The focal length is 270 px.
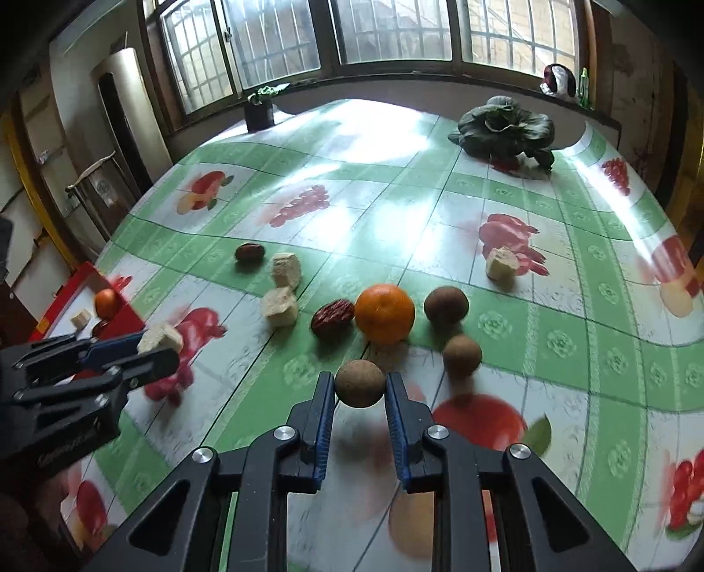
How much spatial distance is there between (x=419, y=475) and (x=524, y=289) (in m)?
0.159

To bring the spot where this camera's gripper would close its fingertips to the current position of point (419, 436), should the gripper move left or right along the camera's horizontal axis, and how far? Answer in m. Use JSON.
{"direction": "right", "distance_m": 0.019}

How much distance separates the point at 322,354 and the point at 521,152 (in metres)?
0.422

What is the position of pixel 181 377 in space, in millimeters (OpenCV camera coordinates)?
(-121, 45, 159)

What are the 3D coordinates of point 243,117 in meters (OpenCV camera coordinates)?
(-0.640, -1.124, 1.161)

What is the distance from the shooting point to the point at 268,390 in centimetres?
14.7

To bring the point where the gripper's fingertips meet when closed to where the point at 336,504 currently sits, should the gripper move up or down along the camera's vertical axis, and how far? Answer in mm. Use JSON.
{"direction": "down", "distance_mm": 53}

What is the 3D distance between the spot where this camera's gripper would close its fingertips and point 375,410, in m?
0.017

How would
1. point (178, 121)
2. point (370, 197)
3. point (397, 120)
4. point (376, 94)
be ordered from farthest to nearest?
point (178, 121), point (376, 94), point (397, 120), point (370, 197)

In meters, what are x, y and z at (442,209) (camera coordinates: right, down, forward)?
(0.085, -0.099, 0.239)

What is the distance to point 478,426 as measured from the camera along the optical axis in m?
0.119

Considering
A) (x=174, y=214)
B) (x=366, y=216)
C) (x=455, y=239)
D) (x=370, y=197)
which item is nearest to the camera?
(x=455, y=239)

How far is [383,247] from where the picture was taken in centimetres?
21.1

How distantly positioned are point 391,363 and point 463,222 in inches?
6.08

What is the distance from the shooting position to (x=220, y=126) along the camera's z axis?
1.230 meters

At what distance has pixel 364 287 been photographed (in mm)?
186

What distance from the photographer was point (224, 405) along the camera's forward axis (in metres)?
0.143

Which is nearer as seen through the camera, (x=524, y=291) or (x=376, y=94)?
(x=524, y=291)

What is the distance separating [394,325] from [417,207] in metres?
0.157

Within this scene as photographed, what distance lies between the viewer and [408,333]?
0.485ft

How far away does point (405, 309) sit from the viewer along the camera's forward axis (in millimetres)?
141

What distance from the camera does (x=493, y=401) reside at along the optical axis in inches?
4.91

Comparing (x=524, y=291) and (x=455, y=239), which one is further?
(x=455, y=239)

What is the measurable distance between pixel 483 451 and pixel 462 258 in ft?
0.510

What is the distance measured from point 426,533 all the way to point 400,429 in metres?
0.066

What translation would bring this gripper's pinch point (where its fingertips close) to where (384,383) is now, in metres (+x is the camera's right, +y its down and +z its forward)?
(0.012, -0.006, -0.015)

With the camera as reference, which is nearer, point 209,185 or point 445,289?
point 445,289
